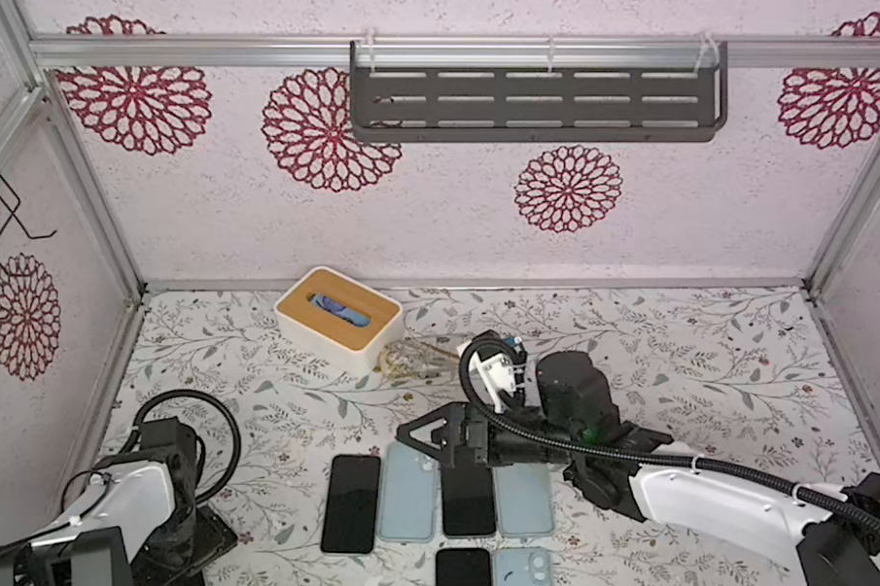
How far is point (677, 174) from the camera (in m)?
1.127
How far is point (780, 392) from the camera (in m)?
1.103
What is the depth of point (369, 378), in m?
1.116
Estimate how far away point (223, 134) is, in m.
1.056
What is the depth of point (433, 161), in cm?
110.0
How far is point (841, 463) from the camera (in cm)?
102.3
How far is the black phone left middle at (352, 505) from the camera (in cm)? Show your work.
Opposite edges: (346, 554), (359, 456)
True size ≈ 13.6 cm
Apparent size = √((359 − 346)² + (554 − 456)²) = 99 px
Focal length ≈ 720 px
Distance = focal length × true size ÷ apparent size = 720 × 13.6 ÷ 99 = 98.9 cm
